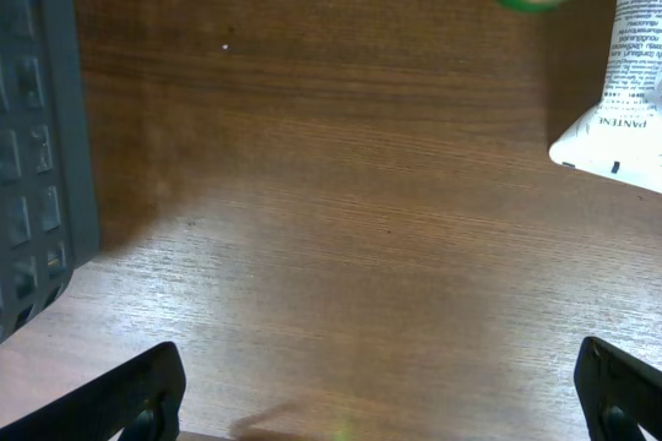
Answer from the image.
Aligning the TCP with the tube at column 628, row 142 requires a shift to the right.
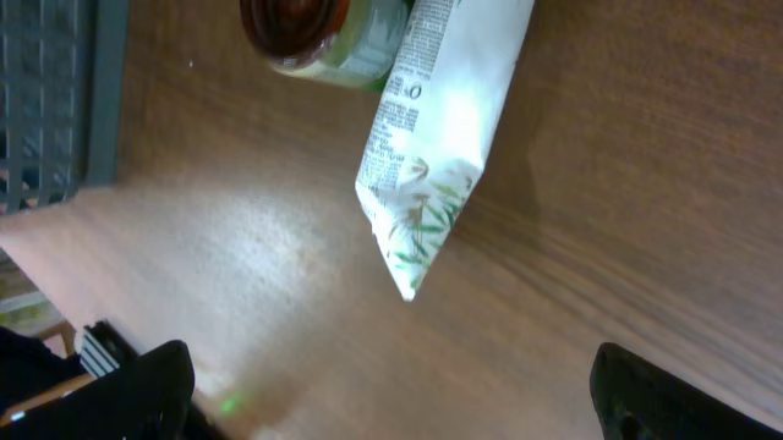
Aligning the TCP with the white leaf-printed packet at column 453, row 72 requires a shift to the right.
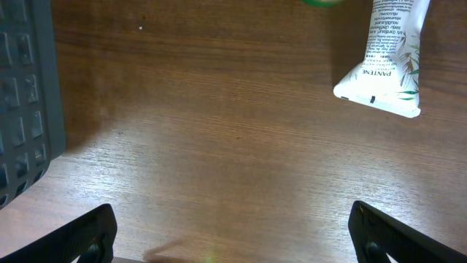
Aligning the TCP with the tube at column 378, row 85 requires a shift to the right.
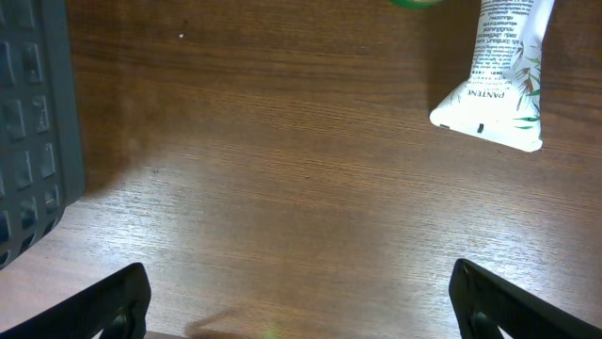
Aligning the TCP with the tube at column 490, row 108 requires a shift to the right.
